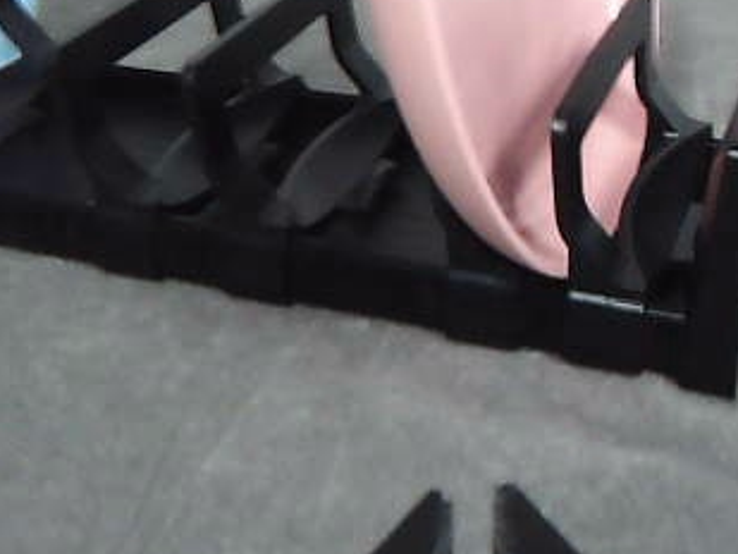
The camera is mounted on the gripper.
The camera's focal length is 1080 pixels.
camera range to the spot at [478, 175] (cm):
26.3
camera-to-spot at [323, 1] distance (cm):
39.6
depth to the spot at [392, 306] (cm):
34.0
